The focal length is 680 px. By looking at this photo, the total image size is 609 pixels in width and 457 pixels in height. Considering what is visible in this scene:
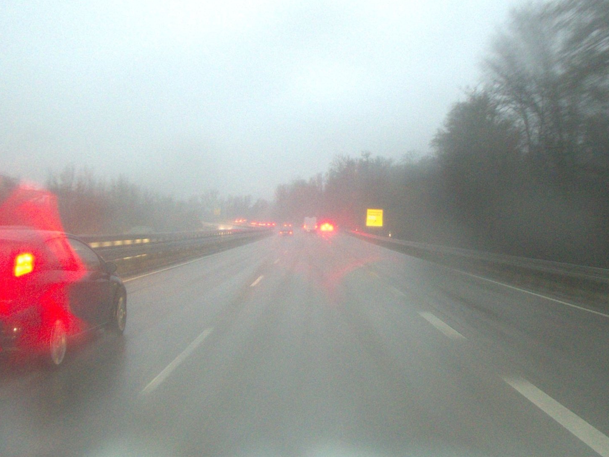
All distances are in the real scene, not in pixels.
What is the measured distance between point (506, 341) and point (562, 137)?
21.3 meters

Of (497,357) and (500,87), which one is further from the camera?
(500,87)

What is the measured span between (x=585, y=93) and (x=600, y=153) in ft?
6.56

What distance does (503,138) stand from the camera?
36808 millimetres

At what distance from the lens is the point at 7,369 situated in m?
6.09

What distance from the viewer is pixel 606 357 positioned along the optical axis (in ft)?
26.9

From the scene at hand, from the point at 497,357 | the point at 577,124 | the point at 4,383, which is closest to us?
the point at 4,383

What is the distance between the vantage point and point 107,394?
6528 mm

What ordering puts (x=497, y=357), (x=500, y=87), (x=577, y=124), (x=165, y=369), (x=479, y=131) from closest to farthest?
1. (x=165, y=369)
2. (x=497, y=357)
3. (x=577, y=124)
4. (x=500, y=87)
5. (x=479, y=131)

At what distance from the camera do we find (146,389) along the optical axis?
658cm

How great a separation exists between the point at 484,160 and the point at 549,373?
3129 cm

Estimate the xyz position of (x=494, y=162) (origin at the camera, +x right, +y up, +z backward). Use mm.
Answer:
(10365, 3442, -37025)

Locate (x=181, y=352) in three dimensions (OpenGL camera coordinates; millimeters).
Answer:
(-1509, -1443, -8443)

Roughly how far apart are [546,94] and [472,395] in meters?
21.3

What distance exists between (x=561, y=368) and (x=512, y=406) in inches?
75.7

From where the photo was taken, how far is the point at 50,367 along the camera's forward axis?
284 inches

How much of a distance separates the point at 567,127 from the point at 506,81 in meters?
3.56

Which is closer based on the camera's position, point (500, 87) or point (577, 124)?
point (577, 124)

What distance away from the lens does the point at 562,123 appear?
81.4ft

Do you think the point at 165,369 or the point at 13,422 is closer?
the point at 13,422

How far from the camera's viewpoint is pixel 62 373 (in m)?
7.05

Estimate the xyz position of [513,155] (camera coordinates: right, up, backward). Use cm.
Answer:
(925, 307, -2995)

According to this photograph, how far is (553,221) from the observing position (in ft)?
95.0
